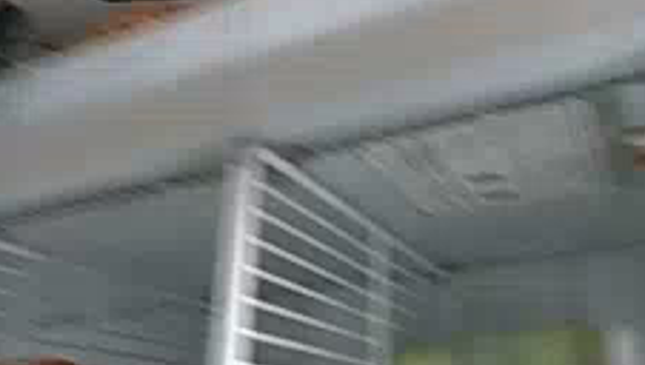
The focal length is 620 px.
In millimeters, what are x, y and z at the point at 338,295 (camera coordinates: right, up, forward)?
(13, -82, 452)

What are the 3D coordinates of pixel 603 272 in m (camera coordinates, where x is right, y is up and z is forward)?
(0.264, -0.085, 0.549)

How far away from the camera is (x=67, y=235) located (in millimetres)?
546

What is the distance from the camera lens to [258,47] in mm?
305

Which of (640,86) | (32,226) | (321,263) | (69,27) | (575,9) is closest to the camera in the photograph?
(575,9)

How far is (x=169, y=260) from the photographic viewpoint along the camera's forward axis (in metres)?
0.605

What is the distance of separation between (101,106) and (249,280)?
12.4cm

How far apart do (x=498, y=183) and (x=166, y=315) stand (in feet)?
1.569

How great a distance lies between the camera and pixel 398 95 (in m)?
0.327

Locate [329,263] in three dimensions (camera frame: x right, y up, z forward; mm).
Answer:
(6, -57, 436)

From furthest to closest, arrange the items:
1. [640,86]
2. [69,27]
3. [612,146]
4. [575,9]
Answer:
[69,27], [612,146], [640,86], [575,9]

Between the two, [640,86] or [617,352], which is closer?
[640,86]

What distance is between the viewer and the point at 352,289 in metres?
0.457

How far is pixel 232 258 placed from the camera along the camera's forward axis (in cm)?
32.9

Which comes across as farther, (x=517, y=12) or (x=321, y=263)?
(x=321, y=263)

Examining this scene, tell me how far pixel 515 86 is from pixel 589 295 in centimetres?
32.2

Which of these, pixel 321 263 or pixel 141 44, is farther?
pixel 321 263

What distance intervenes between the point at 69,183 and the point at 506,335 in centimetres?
31.4

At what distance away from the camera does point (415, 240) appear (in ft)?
1.772

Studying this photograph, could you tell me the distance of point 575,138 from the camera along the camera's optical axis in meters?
0.360

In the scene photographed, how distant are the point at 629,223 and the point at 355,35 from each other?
12.89 inches

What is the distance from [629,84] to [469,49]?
0.092 meters

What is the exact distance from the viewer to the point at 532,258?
575 mm
